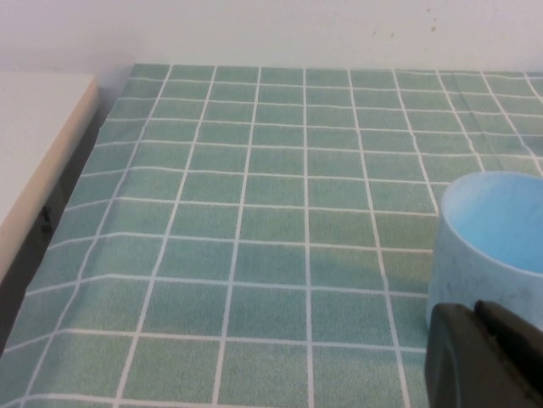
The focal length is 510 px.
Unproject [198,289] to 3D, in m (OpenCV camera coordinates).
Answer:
(-0.044, 0.047, 0.304)

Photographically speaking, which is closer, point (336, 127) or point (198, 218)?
point (198, 218)

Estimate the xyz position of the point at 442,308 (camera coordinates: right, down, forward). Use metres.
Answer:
(0.036, 0.021, 0.110)

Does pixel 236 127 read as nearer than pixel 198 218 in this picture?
No

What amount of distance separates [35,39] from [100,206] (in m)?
0.244

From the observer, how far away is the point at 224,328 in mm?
284

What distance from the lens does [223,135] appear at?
1.416 ft

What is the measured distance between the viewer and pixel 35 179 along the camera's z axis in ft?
1.258

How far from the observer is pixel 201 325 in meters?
0.286

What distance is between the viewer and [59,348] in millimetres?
271

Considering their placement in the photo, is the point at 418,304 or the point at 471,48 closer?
the point at 418,304

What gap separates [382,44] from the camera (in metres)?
0.514

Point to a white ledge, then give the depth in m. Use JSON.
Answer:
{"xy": [34, 144], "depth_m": 0.409}

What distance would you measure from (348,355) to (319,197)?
5.19 inches

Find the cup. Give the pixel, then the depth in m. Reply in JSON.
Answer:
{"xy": [492, 238], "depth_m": 0.291}

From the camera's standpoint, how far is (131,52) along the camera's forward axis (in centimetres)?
51.5

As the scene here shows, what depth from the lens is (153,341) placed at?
0.276m

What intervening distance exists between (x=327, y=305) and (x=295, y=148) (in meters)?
0.161

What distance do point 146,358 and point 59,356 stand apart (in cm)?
4.4
